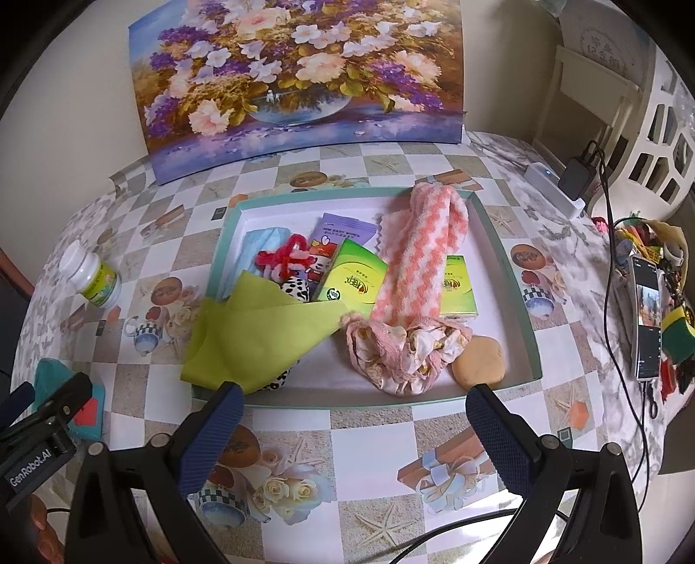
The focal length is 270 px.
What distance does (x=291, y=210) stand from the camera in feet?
0.982

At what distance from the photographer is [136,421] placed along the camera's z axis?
0.627 ft

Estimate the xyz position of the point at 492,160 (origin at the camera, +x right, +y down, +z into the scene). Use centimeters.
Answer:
(24.2, -25.0, 36.6)

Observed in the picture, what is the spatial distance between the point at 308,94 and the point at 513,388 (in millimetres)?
477

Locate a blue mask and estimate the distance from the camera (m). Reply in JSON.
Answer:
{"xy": [261, 243], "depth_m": 0.255}

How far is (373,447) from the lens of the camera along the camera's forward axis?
0.611 ft

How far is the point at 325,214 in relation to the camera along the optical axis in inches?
11.03

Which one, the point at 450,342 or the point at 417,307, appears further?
the point at 417,307

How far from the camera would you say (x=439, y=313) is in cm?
20.4

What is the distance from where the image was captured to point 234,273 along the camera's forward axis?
23.8cm

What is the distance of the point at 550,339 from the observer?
8.57 inches

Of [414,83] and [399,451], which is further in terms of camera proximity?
[414,83]

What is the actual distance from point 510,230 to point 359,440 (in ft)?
0.975

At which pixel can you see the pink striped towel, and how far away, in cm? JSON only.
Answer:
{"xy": [421, 256], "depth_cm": 22.1}

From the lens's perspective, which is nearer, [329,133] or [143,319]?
[143,319]

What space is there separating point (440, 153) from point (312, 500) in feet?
1.571

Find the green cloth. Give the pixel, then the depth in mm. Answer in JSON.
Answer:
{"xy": [261, 334], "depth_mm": 186}

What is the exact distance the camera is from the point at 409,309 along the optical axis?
0.696 ft

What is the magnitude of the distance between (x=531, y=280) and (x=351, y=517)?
11.55 inches

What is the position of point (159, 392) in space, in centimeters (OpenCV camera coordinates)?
(-19.6, 8.8, 20.8)

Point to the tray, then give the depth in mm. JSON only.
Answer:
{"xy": [508, 279], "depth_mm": 228}
